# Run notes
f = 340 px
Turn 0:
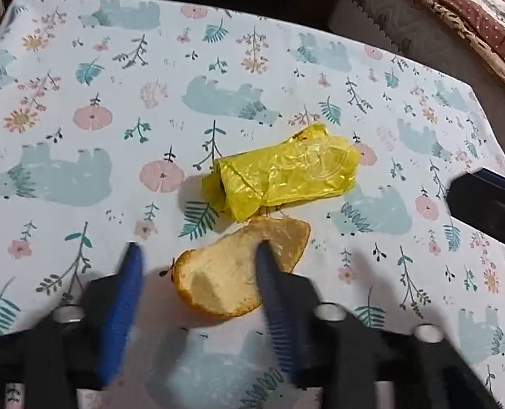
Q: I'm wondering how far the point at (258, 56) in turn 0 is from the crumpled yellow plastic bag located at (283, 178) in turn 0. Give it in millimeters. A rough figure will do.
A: 136
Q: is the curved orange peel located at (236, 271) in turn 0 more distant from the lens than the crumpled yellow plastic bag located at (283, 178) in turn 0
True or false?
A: false
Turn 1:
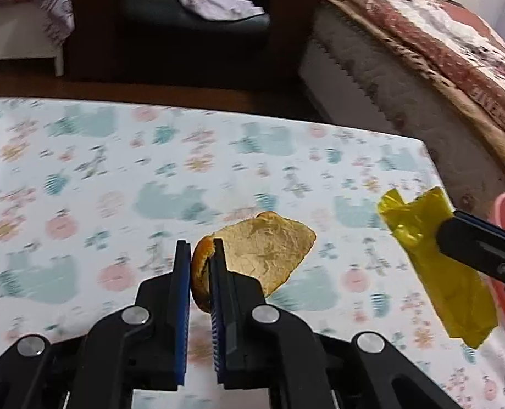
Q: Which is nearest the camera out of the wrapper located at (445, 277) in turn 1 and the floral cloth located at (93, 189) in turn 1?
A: wrapper
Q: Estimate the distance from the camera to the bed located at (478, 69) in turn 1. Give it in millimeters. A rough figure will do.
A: 672
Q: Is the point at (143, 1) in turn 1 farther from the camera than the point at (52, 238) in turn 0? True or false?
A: true
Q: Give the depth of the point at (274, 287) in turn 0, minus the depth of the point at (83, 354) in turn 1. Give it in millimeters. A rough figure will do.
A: 35
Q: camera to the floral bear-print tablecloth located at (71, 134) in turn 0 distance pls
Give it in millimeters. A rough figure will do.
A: 165
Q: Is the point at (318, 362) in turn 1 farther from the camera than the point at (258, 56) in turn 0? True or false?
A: false
